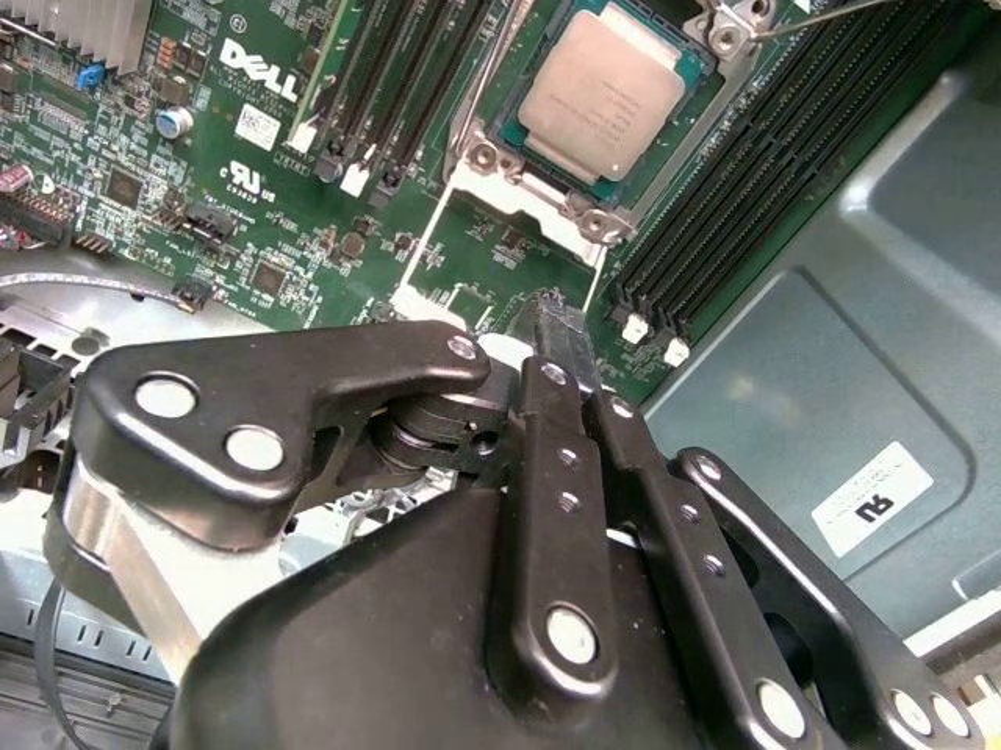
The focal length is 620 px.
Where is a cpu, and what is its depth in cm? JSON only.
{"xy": [602, 94], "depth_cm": 19.6}
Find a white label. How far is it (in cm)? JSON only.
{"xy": [873, 497], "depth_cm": 15.6}
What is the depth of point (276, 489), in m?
0.069
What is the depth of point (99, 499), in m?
0.071
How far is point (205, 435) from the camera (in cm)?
7.0
